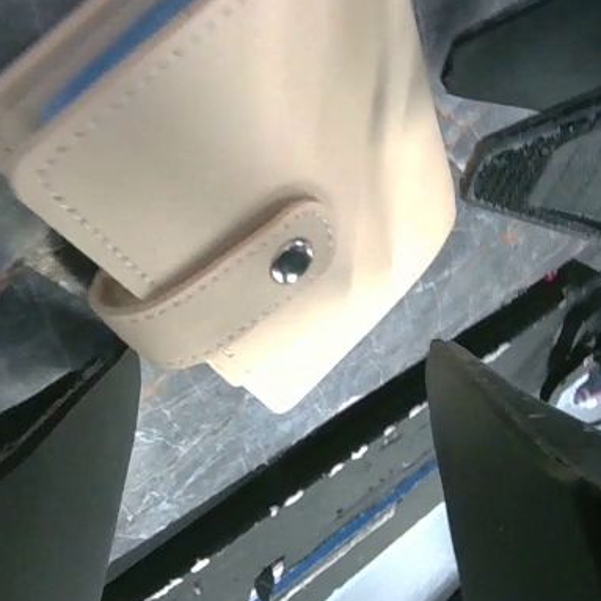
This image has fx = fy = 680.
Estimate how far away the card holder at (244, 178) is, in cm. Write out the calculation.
True size ~ 8.0 cm
Opposite edges: (91, 288), (411, 11)
Apparent size = sqrt((411 - 91)**2 + (288 - 11)**2) = 423 px
Depth = focal length * true size / apparent size = 680 * 8.0 / 423 = 12.9 cm
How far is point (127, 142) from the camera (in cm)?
10.1
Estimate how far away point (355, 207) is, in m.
0.145
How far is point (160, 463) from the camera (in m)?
0.184
